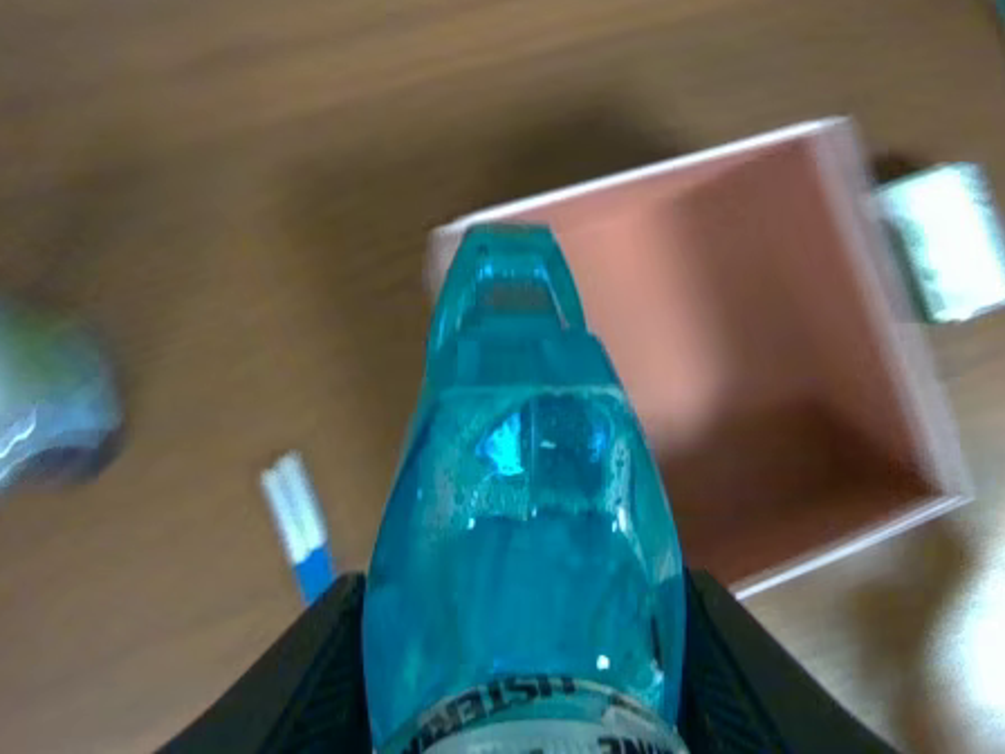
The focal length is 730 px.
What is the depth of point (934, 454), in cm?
34.4
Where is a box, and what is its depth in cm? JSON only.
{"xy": [725, 241], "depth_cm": 42.9}
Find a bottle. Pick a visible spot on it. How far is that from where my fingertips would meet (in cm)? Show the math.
Where the fingertips would meet: at (524, 609), depth: about 9.5 cm
Bottle: at (521, 629), depth: about 7.2 cm
Forward = object depth - fingertip depth = 7.2 - 9.5 = -2.3 cm
Right of the fingertips: about 0.0 cm
Down from the fingertips: about -0.6 cm
Straight-line distance = sqrt(forward^2 + right^2 + down^2) = sqrt((-2.3)^2 + 0.0^2 + (-0.6)^2) = 2.4 cm
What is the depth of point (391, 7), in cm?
40.9
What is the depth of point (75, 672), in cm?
34.7
